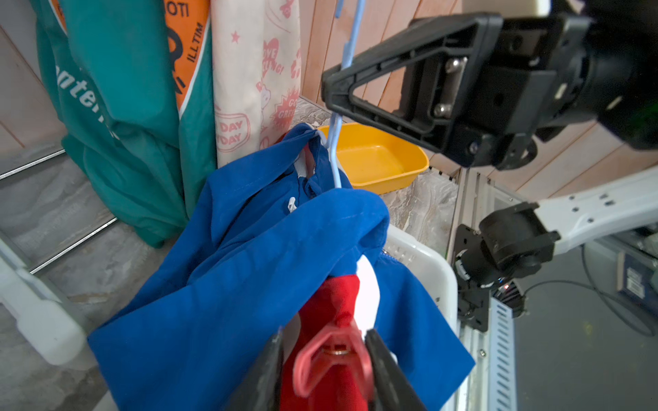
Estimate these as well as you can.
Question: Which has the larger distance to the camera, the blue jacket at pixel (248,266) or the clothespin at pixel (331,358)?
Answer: Looks like the blue jacket.

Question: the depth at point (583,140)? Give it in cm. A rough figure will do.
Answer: It's roughly 48 centimeters from the lens.

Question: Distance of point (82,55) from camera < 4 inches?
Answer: no

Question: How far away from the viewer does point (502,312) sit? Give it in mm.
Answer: Depth: 396 millimeters.

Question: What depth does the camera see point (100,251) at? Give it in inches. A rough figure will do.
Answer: Approximately 12 inches.

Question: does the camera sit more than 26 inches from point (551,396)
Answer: no

